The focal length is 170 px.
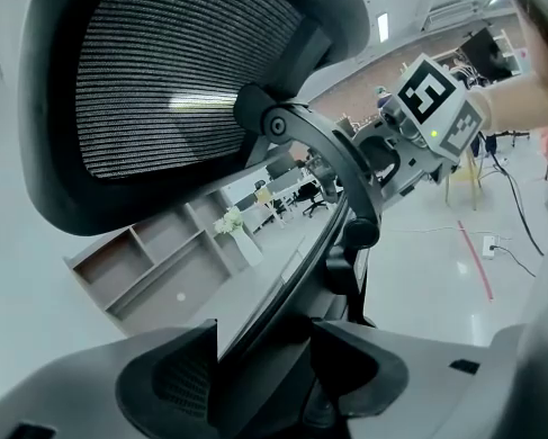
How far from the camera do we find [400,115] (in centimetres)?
17.3

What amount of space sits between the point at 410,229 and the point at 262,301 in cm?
171.1

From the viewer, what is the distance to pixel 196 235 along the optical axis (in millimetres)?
874

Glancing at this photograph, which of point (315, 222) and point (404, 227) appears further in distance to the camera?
point (315, 222)

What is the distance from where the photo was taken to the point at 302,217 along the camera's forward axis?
3676 mm

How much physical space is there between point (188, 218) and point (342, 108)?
5.358 metres

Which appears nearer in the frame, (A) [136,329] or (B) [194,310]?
(A) [136,329]

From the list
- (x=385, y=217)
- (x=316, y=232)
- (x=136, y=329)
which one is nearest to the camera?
(x=136, y=329)

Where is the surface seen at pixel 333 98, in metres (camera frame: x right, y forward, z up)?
(1.728, 4.364, 3.549)

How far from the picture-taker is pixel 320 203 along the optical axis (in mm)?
3487

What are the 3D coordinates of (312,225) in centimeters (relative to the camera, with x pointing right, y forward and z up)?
(67.3, 295.5, -10.3)

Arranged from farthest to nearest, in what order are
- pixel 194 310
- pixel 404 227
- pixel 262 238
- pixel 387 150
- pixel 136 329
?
pixel 262 238 > pixel 404 227 > pixel 194 310 > pixel 136 329 > pixel 387 150

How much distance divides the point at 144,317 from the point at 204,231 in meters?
0.547

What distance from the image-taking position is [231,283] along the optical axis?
0.910m

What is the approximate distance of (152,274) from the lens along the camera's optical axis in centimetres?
68.8

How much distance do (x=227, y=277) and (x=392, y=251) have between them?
1.455 m

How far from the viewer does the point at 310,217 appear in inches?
134.10

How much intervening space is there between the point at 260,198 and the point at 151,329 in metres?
3.154

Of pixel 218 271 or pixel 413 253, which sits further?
pixel 413 253

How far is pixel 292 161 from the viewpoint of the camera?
299.7 centimetres

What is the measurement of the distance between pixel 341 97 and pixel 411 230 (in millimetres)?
4576

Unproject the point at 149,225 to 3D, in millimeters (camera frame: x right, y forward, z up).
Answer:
(-624, 734, -18)

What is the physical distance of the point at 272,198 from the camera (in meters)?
3.507
